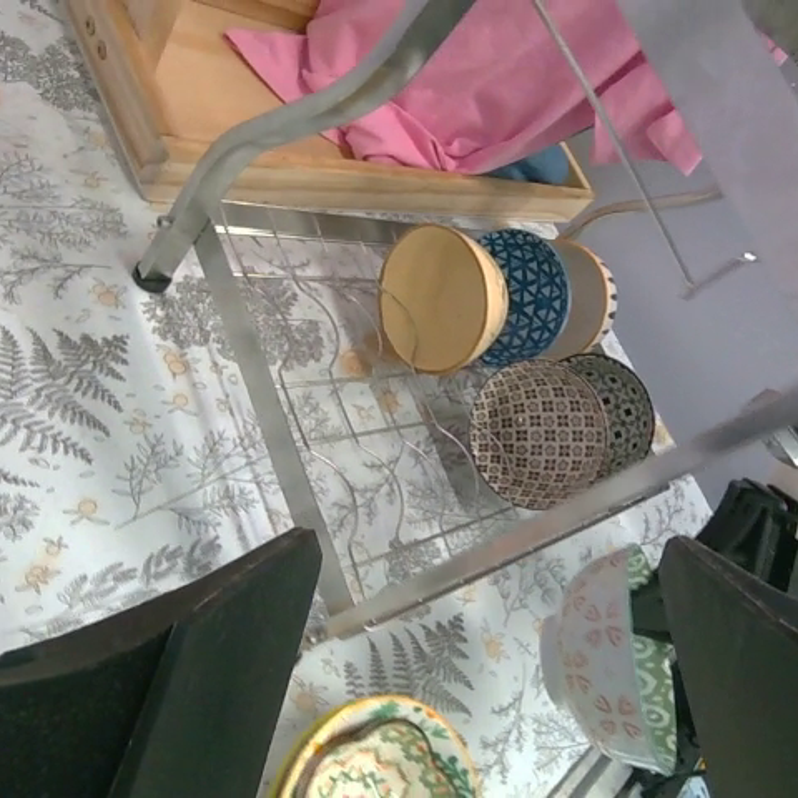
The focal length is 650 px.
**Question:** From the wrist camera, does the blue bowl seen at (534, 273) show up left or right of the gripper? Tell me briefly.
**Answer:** Looks like right.

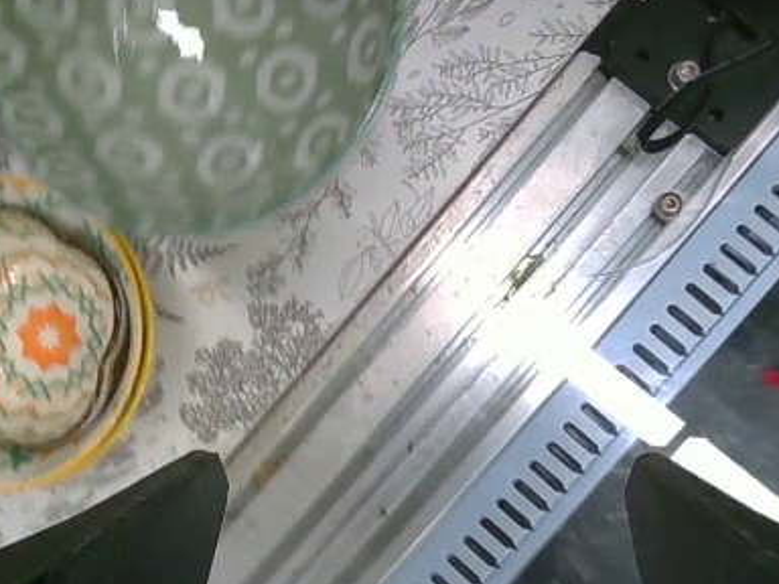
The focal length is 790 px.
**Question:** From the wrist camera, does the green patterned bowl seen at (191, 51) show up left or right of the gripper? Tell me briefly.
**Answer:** Looks like left.

